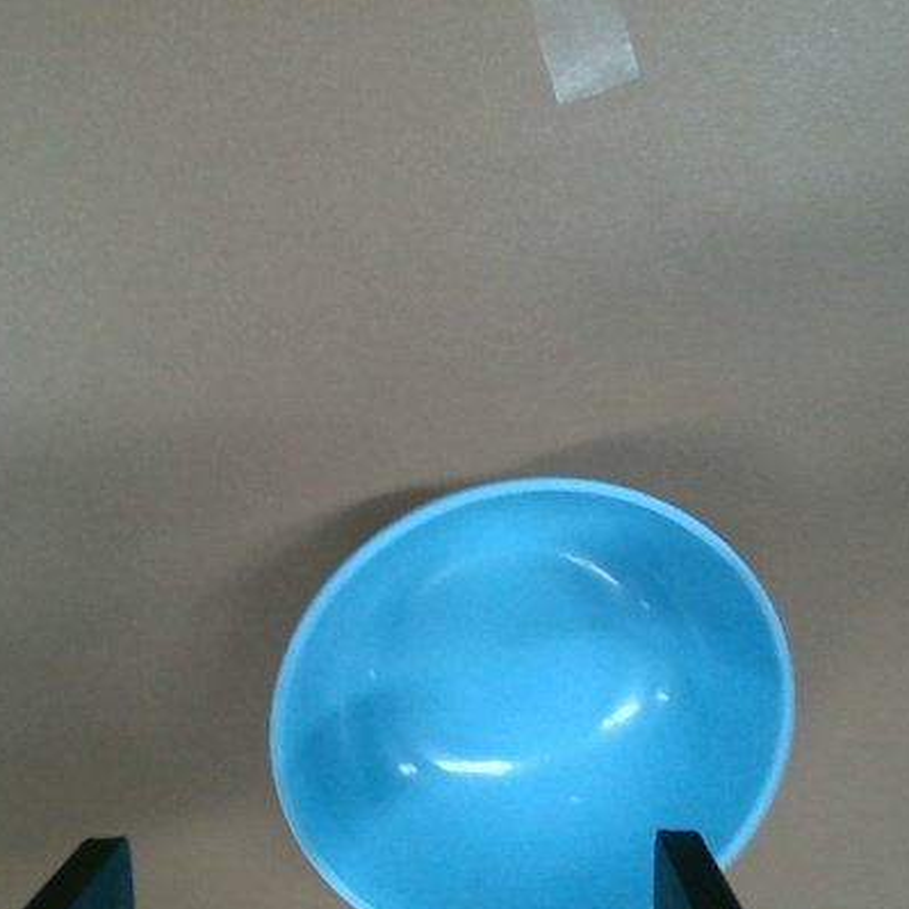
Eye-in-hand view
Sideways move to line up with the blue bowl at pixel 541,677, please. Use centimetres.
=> Best guess: 3.6 centimetres right.
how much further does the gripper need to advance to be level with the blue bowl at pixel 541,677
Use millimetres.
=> It's 103 millimetres.
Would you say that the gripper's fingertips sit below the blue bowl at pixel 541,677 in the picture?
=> Yes.
